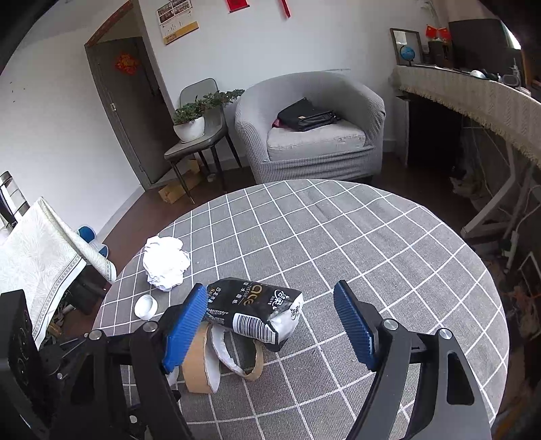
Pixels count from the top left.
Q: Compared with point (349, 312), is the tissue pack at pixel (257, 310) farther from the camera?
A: yes
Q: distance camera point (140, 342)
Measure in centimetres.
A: approx. 5.9 cm
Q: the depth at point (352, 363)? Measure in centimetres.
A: approx. 12.0 cm
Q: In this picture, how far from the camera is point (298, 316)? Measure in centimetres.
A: approx. 14.1 cm
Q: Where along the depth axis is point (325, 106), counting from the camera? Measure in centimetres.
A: approx. 107.1 cm
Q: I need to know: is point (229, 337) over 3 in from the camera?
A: yes
